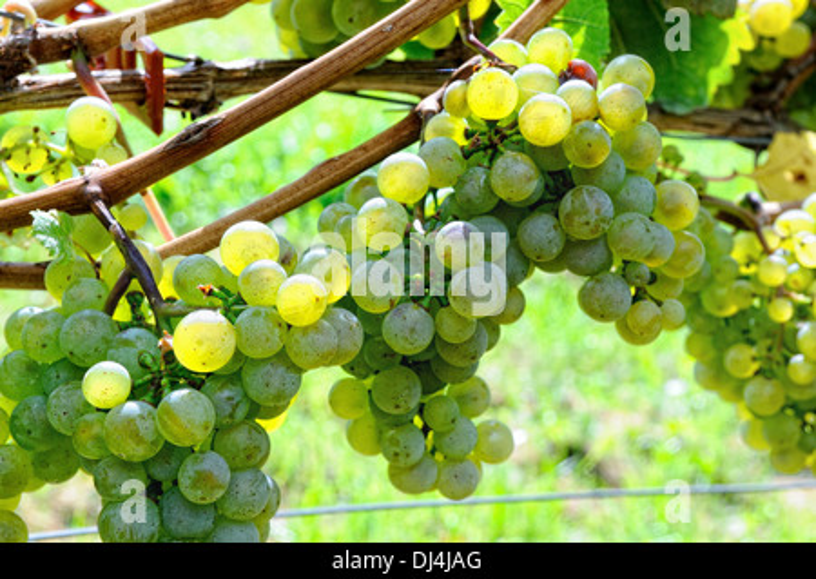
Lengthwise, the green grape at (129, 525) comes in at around 15 mm.
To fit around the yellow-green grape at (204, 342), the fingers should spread 14 mm.
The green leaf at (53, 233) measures 9 mm across.
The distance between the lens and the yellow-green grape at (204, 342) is 309 mm.
